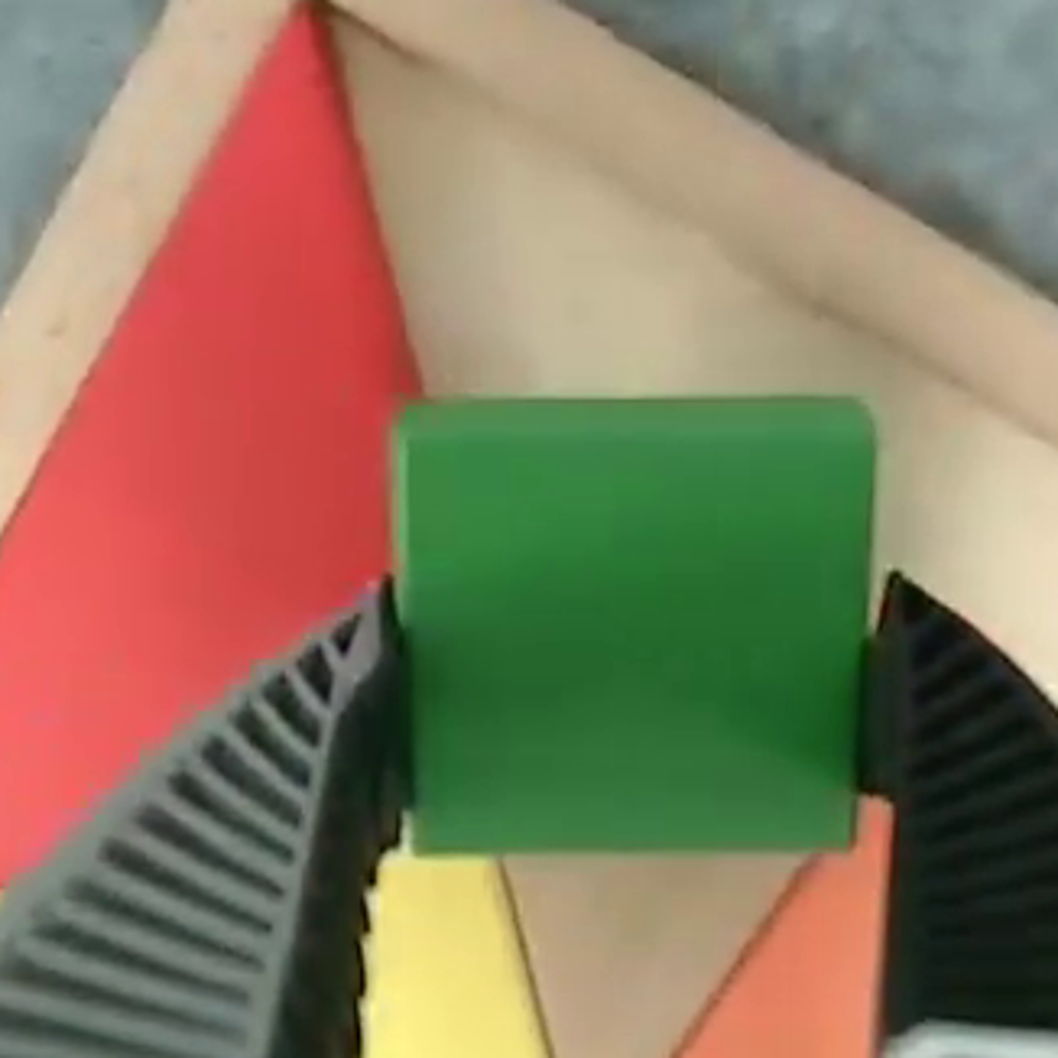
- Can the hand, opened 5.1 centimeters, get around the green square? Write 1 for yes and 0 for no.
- 1
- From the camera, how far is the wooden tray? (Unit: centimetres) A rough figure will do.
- 13 centimeters
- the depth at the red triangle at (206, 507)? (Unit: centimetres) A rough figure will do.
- 13 centimeters
